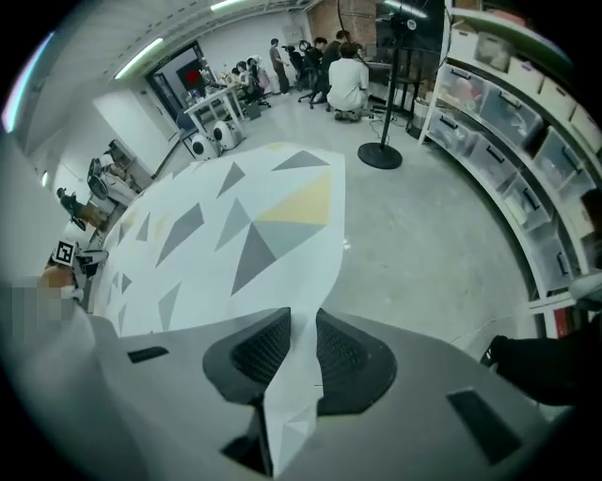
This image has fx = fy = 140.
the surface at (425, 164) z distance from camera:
99.4 centimetres
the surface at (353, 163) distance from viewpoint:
111.9 centimetres
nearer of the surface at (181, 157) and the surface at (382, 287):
The surface at (382, 287)
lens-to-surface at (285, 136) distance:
153.7 centimetres
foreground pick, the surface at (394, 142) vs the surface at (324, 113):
The surface at (394, 142)
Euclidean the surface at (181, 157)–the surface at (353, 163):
342.5 centimetres
